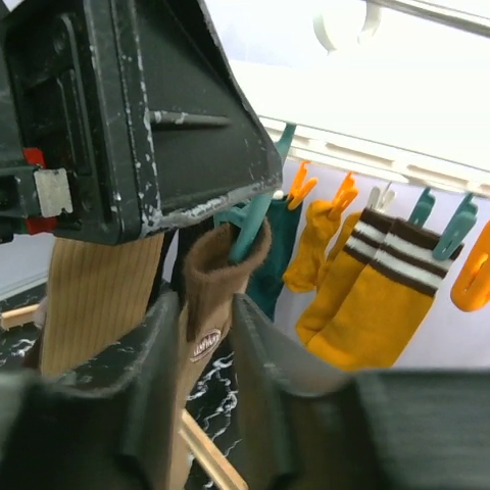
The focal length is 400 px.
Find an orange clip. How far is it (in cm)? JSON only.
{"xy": [300, 189], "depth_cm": 54.6}
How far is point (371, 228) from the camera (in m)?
0.423
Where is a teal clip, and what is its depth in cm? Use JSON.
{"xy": [423, 208], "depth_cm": 38.6}
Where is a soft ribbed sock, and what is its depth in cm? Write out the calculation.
Pixel: (384, 308)
Edges: (358, 278), (420, 322)
Size in pixels = sqrt((420 - 358)^2 + (322 - 278)^2) = 76 px
Real size ≈ 7.4 cm
Depth = focal length * real size / size in pixels = 400 * 7.4 / 76 = 38.9 cm
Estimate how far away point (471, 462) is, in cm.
3.1
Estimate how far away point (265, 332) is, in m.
0.104
